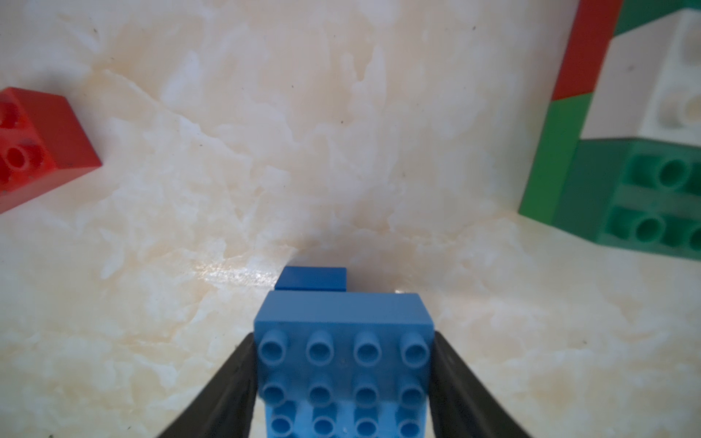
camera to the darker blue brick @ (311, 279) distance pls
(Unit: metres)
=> The darker blue brick @ (311, 279) sits about 0.112 meters away.
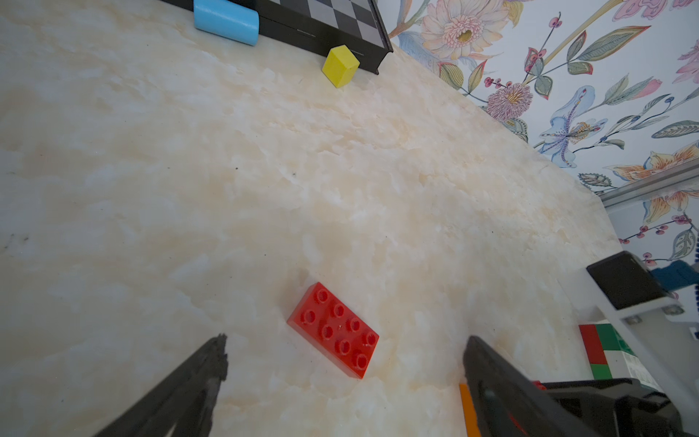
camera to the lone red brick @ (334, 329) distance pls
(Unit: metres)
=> The lone red brick @ (334, 329) sits about 0.176 meters away.
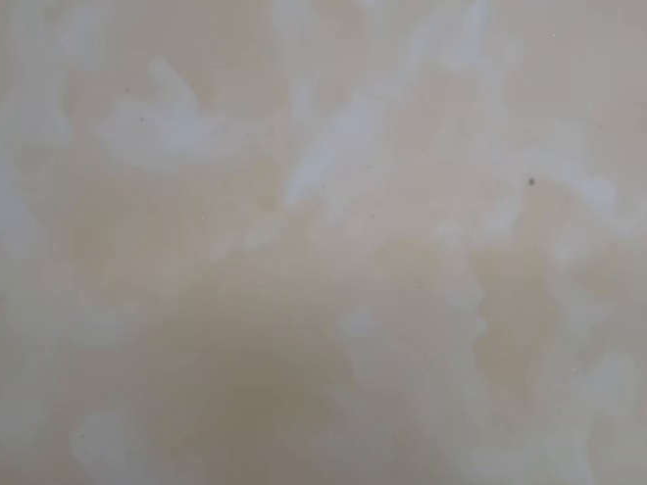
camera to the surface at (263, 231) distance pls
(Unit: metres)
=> The surface at (263, 231) sits about 0.116 meters away.
